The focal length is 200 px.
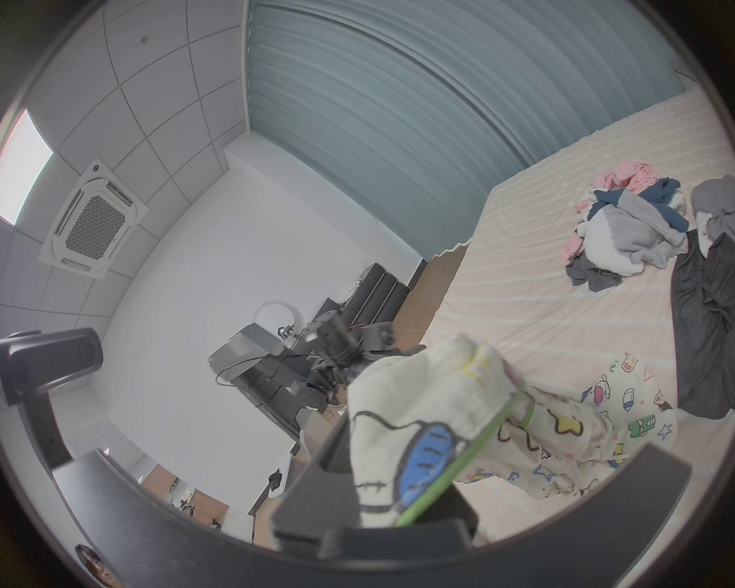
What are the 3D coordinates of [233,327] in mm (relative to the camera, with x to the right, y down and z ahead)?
(-1500, 365, 1957)

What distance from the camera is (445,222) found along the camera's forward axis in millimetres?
1816

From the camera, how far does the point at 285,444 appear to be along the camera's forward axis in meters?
1.914

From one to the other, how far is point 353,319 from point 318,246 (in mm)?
1015

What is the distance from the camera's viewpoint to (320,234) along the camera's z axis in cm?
237.2

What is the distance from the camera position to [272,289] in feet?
7.048

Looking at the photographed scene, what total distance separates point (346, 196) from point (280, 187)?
0.773 m

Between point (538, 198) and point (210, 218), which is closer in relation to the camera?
point (538, 198)

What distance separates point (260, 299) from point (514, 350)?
2.309 m

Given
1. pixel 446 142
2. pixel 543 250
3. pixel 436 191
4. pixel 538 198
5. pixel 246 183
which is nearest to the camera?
pixel 543 250

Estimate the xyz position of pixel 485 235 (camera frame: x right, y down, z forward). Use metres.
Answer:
(0.577, -0.286, 0.856)

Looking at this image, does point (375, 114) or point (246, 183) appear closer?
point (375, 114)

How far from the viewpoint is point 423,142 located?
1.232 m

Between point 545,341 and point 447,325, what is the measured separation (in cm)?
39.0

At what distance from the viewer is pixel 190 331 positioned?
5.835ft

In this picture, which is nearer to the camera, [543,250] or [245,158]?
[543,250]

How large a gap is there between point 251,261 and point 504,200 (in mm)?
2429

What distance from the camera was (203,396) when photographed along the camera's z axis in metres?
1.712

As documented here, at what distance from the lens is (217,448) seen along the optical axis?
1644 mm

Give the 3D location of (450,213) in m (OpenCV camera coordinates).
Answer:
(0.775, -0.752, 1.693)

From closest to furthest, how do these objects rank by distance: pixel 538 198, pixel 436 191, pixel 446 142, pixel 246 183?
pixel 538 198 < pixel 446 142 < pixel 436 191 < pixel 246 183

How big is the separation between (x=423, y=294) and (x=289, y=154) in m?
2.280

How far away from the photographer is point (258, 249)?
2.149 m
